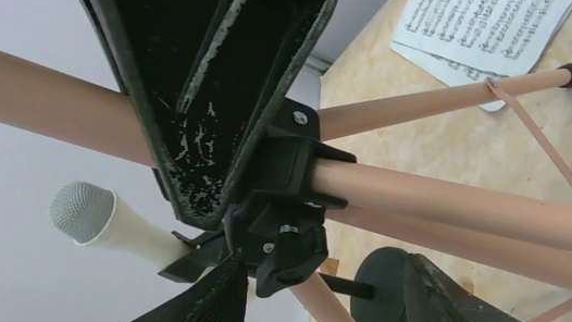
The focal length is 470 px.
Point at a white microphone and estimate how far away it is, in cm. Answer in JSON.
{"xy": [89, 213], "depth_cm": 35.1}
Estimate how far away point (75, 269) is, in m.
0.580
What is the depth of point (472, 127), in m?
0.482
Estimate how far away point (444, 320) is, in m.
0.100
